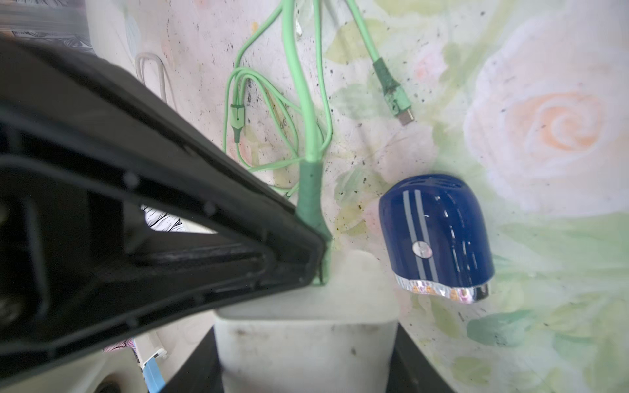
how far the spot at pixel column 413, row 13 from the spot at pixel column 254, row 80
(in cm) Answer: 14.3 centimeters.
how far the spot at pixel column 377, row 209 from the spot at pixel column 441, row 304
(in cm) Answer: 8.1 centimeters.
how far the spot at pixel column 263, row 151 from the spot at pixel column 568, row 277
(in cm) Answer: 24.0 centimeters.
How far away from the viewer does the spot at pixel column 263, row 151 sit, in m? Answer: 0.244 meters.
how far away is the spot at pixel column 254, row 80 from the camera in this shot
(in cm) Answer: 21.1 centimeters.
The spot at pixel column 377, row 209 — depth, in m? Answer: 0.175 meters.
